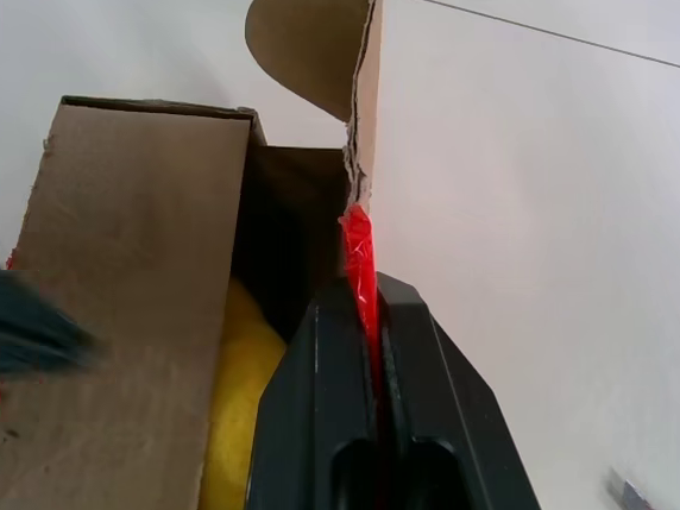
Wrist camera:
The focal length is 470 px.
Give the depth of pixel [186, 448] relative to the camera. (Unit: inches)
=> 4.2
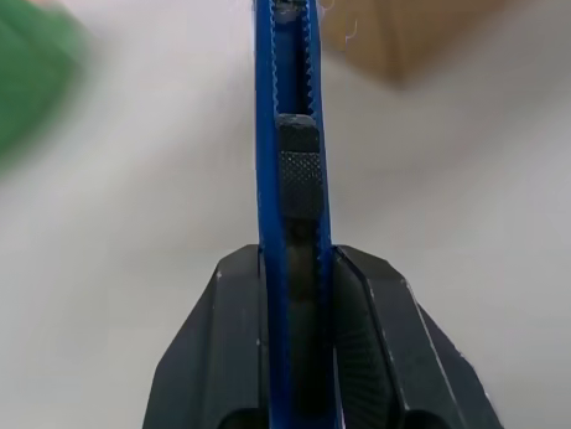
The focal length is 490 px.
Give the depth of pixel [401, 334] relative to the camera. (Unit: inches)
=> 2.6
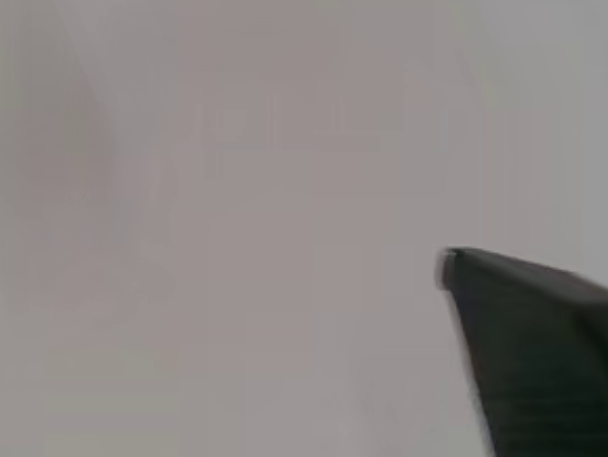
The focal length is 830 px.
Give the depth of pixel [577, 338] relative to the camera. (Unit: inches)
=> 3.1
